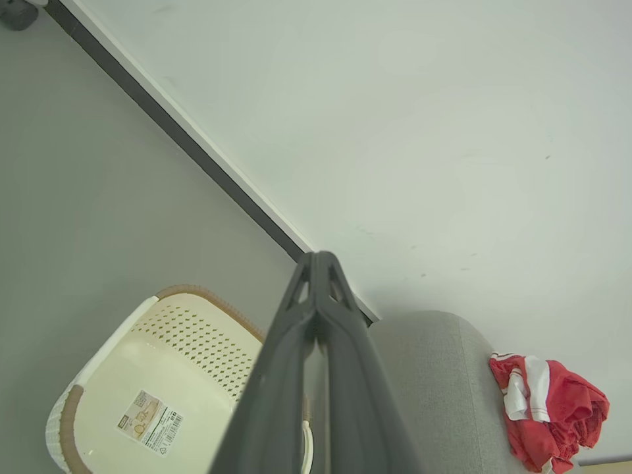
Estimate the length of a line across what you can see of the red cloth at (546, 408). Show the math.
Actual size ≈ 17.1 cm
Edges: (505, 419), (603, 394)
Size in pixels = √((603 - 505)² + (419 - 394)²) = 101 px
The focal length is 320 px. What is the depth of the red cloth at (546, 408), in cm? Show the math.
Depth = focal length · actual size / size in pixels = 320 · 17.1 / 101 = 54.2 cm
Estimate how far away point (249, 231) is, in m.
0.766
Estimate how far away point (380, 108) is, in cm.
58.6
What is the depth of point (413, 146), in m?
0.617
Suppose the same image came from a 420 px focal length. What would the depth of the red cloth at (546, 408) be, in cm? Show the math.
Depth = focal length · actual size / size in pixels = 420 · 17.1 / 101 = 71.1 cm
